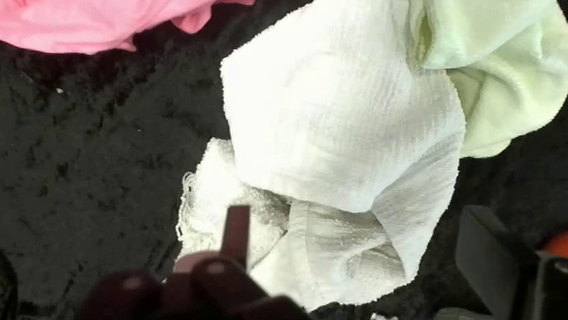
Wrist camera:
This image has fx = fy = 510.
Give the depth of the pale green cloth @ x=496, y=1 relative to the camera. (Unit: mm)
around 317 mm

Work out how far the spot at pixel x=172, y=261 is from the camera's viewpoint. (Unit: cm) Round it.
around 44 cm

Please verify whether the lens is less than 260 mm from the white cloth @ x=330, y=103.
no

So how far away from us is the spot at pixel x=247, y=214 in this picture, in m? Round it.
around 0.15 m

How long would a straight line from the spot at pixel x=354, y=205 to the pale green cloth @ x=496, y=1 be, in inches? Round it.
around 6 in

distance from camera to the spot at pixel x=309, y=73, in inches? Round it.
around 14 in

